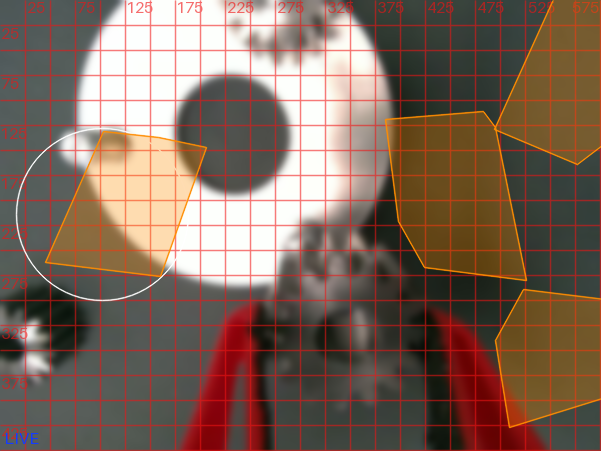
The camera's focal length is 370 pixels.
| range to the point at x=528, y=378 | 180 mm |
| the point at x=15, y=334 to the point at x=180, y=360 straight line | 73 mm |
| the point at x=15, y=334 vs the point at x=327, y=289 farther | The point at x=15, y=334 |
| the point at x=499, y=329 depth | 176 mm |
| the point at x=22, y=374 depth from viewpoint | 164 mm |
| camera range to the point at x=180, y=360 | 185 mm |
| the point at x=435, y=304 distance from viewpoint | 175 mm |
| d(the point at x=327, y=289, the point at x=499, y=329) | 132 mm |
